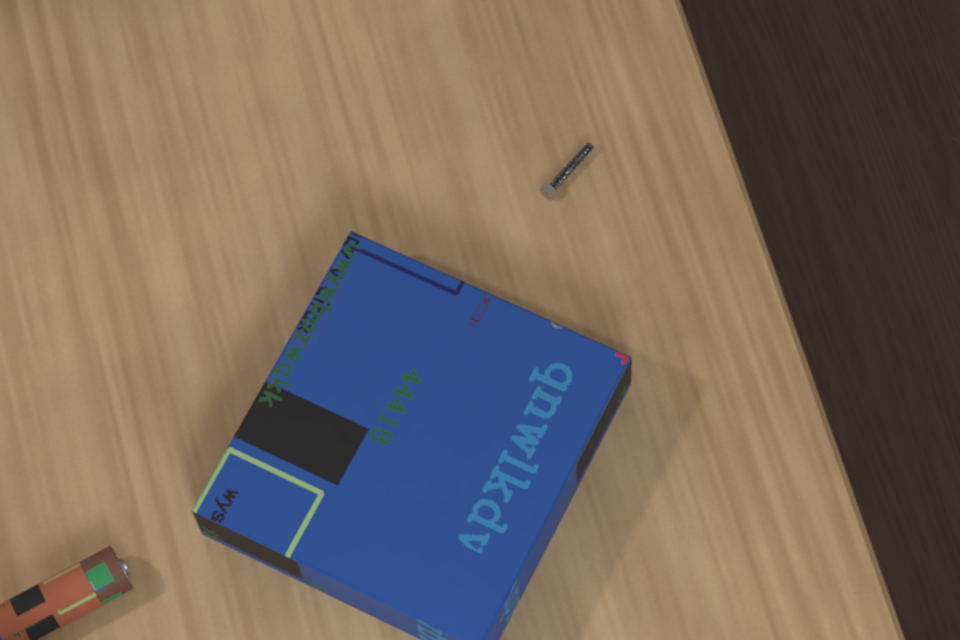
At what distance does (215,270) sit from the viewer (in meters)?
0.812

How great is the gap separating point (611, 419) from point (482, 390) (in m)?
0.043

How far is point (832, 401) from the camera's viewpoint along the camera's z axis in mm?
1501

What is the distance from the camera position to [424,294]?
780mm

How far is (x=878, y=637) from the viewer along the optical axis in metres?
0.759

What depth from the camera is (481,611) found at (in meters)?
0.743

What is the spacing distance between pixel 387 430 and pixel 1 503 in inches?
4.70

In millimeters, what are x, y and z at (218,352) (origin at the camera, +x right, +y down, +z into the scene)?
(-79, 10, 802)

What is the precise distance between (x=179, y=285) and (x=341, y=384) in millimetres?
72

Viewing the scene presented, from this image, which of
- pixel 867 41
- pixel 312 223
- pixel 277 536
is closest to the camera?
pixel 277 536

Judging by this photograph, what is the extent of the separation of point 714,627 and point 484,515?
0.074m

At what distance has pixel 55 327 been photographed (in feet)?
2.648

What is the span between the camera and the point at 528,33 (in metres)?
0.839

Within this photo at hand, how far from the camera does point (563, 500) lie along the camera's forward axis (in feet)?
2.508

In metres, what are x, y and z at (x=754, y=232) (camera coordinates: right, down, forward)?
(0.084, -0.027, 0.809)

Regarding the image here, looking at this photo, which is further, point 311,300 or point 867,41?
point 867,41

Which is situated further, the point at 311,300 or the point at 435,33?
the point at 435,33
